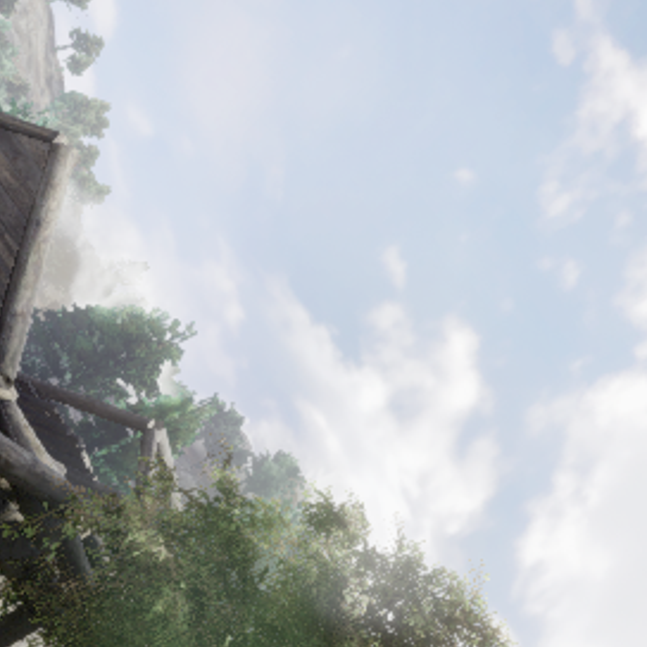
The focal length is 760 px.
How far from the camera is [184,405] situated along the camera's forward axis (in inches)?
1372

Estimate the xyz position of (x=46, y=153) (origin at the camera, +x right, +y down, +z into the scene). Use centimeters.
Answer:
(-479, -274, 1601)

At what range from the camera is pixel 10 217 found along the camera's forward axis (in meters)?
14.9

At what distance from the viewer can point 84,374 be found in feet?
136

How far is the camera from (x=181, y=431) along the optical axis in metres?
33.6

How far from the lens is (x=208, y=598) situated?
8.48 meters

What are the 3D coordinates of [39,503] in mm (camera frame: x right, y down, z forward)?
(-3912, 2652, 11312)

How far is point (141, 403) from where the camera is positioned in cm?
3520

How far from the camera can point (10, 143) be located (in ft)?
53.0

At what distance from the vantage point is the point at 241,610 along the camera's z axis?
992cm

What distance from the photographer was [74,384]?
4128 centimetres
